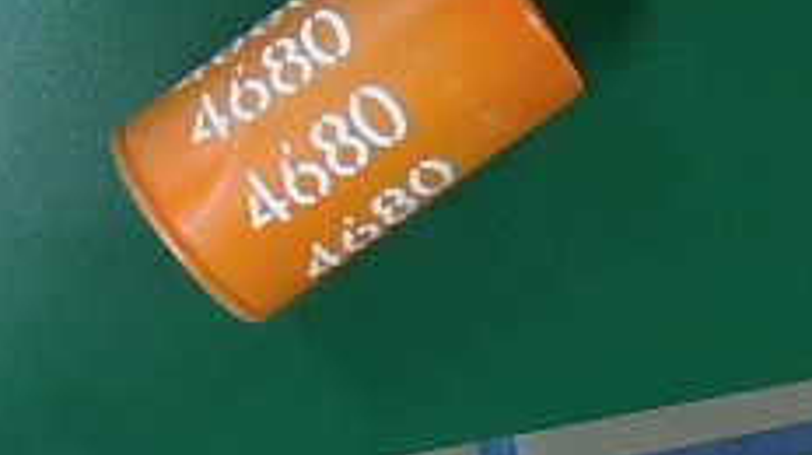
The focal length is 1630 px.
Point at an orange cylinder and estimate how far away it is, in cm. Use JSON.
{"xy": [411, 64], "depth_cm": 29.9}
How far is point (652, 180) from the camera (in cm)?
34.0
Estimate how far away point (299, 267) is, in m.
0.315
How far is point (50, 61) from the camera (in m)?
0.327
